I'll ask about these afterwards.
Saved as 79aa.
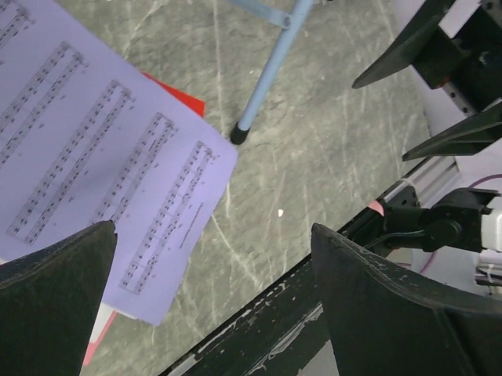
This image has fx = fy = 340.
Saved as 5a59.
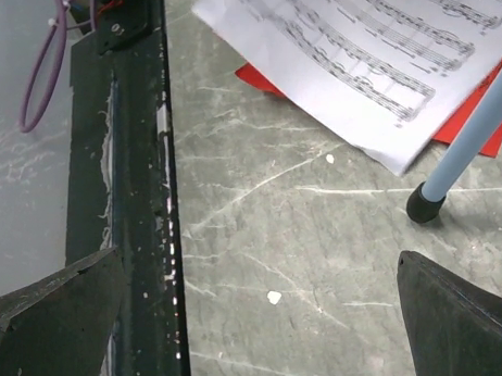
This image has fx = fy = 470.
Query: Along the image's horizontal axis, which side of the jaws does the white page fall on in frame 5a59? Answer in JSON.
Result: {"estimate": "right"}
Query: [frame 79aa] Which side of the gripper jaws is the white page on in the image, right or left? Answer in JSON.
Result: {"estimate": "left"}
